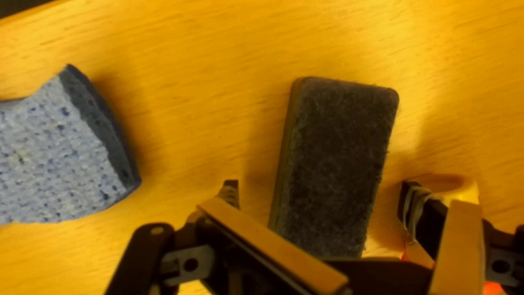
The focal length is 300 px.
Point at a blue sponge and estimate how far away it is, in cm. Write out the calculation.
Position in the image: (53, 160)
Edges: (25, 97), (79, 218)
Size in pixels = sqrt((79 - 25)^2 + (218 - 97)^2) = 133 px
Physical size: about 6.2 cm
Depth = focal length * physical size / size in pixels = 300 * 6.2 / 133 = 14.0 cm
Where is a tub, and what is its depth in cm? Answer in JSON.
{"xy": [467, 189], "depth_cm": 16.0}
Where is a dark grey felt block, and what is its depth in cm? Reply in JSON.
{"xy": [339, 155], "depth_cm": 14.7}
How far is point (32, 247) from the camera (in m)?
0.18
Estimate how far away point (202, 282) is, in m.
0.11
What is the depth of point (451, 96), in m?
0.18
